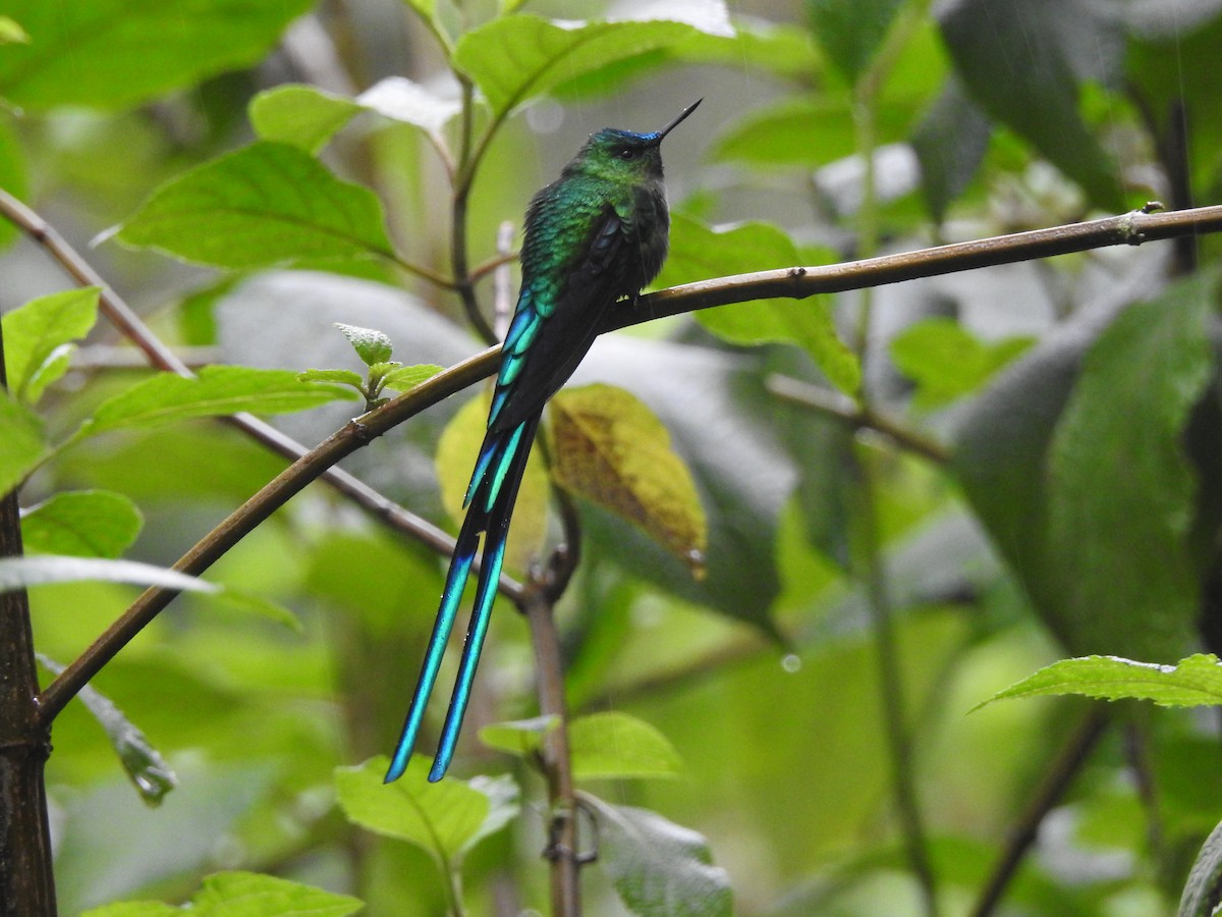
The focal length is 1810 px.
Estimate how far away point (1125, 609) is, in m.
0.58
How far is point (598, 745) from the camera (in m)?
0.47
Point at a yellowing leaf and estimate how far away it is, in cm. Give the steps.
Pixel: (627, 466)
Edge pixels: (561, 392), (703, 574)
Span in pixels = √((703 − 561)² + (574 − 392)²) = 231 px
True span ≈ 6.2 cm
Distance = focal length × true span ÷ span in pixels = 1810 × 6.2 ÷ 231 = 48.6 cm
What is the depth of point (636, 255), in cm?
47.5
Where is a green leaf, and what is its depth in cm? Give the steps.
Pixel: (261, 214)
Edge pixels: (133, 214), (383, 216)
Span in pixels = √((383 − 133)² + (216 − 214)²) = 250 px
True span ≈ 6.8 cm
Distance = focal length × true span ÷ span in pixels = 1810 × 6.8 ÷ 250 = 49.2 cm
